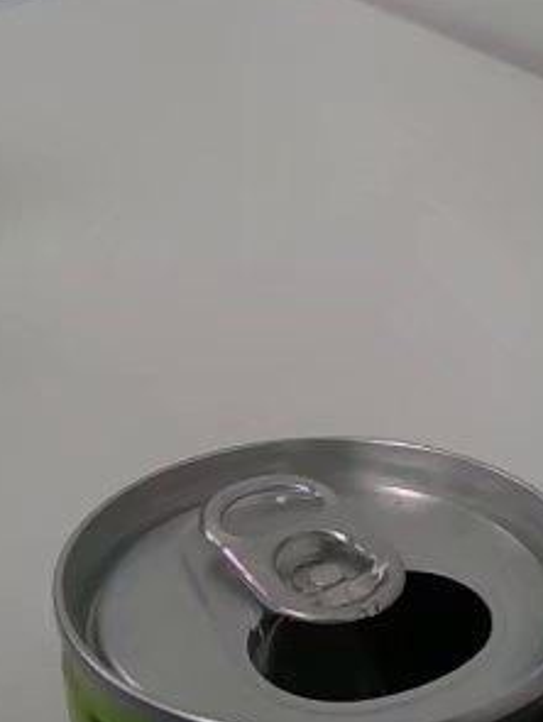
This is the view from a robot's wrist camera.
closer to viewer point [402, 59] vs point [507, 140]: point [507, 140]
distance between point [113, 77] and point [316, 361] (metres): 0.298
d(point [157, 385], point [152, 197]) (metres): 0.137
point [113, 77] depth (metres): 0.547
